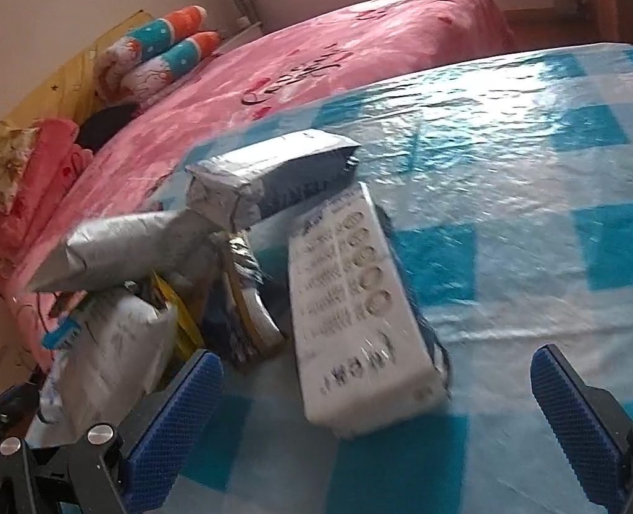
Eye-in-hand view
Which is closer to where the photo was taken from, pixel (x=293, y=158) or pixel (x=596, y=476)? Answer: pixel (x=596, y=476)
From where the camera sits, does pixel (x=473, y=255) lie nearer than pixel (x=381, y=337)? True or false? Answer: false
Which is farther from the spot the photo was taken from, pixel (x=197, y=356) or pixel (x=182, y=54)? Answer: pixel (x=182, y=54)
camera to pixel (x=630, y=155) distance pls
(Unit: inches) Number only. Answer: 6.9
